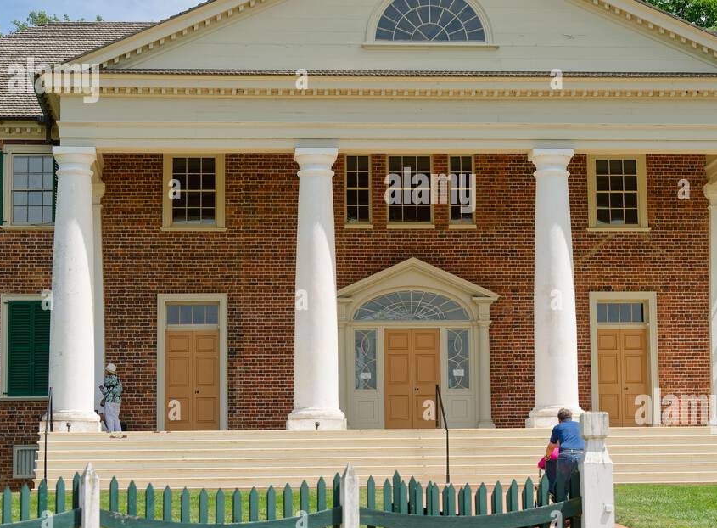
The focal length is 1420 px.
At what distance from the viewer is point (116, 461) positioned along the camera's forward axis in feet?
79.8

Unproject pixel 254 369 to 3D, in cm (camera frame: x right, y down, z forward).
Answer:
(-216, 221, 2997)

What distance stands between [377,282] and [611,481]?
19168mm

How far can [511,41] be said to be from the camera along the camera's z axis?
27057 millimetres

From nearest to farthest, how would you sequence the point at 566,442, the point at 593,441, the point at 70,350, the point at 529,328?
the point at 593,441 < the point at 566,442 < the point at 70,350 < the point at 529,328

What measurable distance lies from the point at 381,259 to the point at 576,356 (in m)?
5.38

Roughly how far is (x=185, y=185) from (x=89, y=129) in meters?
4.26

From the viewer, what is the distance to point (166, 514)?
34.8 feet

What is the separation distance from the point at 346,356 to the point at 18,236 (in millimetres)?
7268

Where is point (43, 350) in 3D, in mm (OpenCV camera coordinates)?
(-6434, 1758, 29507)

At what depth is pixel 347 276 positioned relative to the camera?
30331 millimetres

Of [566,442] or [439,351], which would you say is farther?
[439,351]

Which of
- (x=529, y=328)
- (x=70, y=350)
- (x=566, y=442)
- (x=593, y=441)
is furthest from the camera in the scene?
(x=529, y=328)

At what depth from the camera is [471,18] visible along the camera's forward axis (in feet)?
89.6

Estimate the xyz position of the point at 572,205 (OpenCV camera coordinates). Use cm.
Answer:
(462, -126, 3055)

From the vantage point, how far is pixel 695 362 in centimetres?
3047

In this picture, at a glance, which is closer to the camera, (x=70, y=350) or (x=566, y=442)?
(x=566, y=442)

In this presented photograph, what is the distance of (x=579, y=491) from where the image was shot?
37.6 feet

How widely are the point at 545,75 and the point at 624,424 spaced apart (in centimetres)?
830

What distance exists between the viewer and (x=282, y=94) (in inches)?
1052

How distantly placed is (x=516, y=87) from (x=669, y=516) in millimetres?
10695

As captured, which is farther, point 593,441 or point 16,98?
point 16,98

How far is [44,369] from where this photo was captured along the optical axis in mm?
29452
